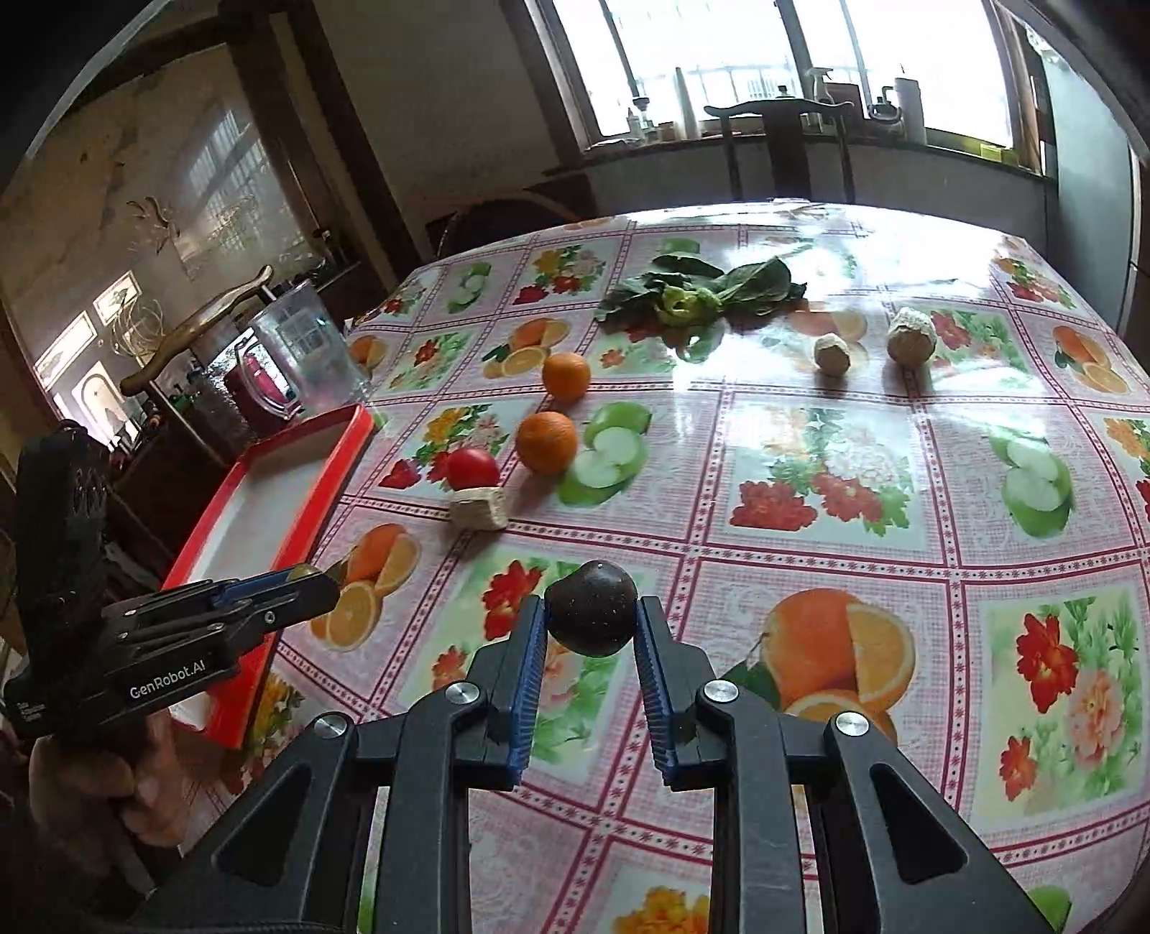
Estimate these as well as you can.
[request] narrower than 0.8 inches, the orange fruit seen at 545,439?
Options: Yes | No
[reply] No
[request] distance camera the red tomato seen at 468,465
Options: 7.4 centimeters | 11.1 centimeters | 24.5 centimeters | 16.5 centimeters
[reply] 24.5 centimeters
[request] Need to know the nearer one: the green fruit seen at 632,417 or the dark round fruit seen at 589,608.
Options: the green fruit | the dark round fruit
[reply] the dark round fruit
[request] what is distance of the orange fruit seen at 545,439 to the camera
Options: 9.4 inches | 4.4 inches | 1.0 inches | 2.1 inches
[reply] 9.4 inches
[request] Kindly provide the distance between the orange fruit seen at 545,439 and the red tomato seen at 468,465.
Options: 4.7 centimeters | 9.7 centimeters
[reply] 4.7 centimeters
